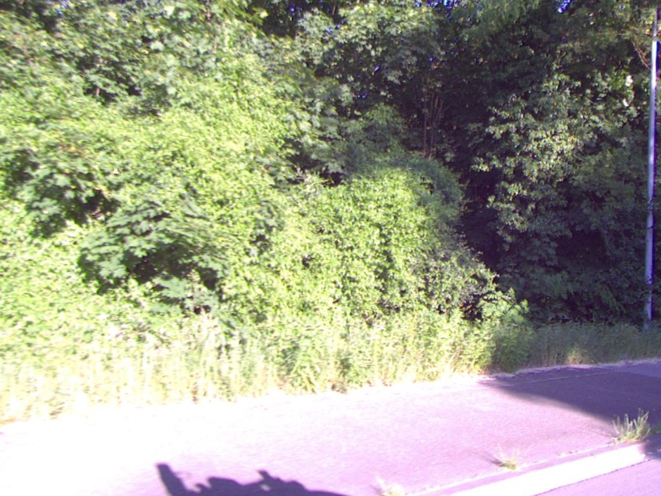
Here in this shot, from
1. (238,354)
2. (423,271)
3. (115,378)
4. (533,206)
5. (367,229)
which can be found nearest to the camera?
(115,378)

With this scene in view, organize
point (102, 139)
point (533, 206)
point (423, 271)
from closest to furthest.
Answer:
point (102, 139) < point (423, 271) < point (533, 206)

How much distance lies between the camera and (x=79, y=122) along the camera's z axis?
9.58 metres

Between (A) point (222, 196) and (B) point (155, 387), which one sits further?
(A) point (222, 196)

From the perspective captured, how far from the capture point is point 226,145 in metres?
9.83

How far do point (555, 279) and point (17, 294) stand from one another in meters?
10.1

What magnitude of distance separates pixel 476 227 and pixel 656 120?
4.61 m

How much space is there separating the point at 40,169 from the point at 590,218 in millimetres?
10713

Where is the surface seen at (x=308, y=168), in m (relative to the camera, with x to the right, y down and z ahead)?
(-0.46, -1.59, 14.82)

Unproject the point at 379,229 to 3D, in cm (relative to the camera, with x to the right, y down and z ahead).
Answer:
(84, -29, 1189)

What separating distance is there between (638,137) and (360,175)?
750cm

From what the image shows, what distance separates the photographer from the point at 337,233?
12.3 meters

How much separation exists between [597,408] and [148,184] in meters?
6.22

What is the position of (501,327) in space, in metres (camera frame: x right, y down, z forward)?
(2.94, 1.32, 11.99)

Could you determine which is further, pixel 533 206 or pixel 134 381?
pixel 533 206

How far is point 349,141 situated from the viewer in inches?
544

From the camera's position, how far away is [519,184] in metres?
14.8

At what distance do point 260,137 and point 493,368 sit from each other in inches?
194

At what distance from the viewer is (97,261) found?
953cm

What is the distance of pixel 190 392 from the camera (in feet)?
24.8

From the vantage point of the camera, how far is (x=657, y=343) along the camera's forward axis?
555 inches

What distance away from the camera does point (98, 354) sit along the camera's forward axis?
7696mm

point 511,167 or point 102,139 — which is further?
point 511,167
